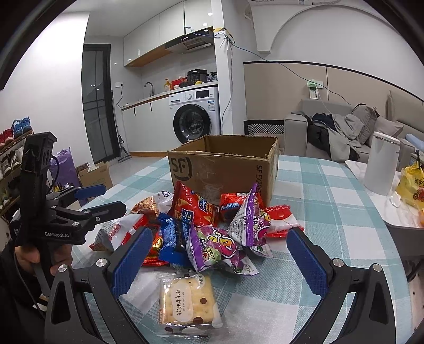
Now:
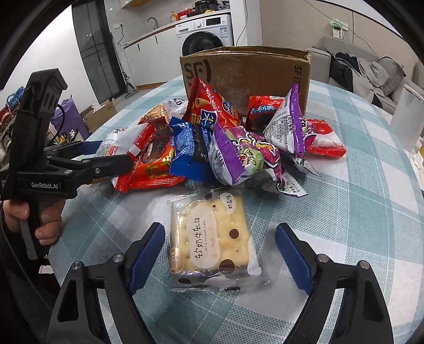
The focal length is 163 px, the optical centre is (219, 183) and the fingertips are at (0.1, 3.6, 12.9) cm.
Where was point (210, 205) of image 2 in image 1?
[187, 282]
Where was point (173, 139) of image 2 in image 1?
[161, 230]
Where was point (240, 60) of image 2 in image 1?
[214, 161]
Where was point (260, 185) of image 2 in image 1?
[224, 268]
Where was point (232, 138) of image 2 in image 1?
[202, 236]
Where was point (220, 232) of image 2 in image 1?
[194, 299]
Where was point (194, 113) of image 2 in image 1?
[177, 210]
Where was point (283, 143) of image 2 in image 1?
[239, 239]
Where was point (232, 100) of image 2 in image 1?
[208, 194]
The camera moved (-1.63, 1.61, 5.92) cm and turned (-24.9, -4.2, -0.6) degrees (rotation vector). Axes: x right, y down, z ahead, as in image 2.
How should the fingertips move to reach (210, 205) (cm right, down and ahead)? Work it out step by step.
In image 1: (187, 282)
Lens distortion: too large to triangulate
Depth by eye ≈ 12.7 cm
Right of the camera = (x - centre x) * depth / focal length = (210 - 219) * 12.7 / 163 = -0.7 cm
Down from the camera = (y - centre y) * depth / focal length = (205 - 183) * 12.7 / 163 = 1.7 cm
Offset = (right, down, depth) - fingertips = (-0.7, 1.7, 12.7) - (0.1, 3.6, 12.9) = (-0.8, -1.9, -0.2) cm
Would the fingertips close on that exact spot? no
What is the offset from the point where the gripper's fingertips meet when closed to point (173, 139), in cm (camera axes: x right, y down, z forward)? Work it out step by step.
In image 1: (161, 230)
Lens distortion: too large to triangulate
Depth by eye ≈ 15.9 cm
Right of the camera ≈ -4.8 cm
Down from the camera ≈ -4.5 cm
Offset = (right, down, depth) - fingertips = (-4.8, -4.5, 15.9) - (0.1, 3.6, 12.9) = (-4.9, -8.1, 3.0) cm
Would the fingertips close on that exact spot? no
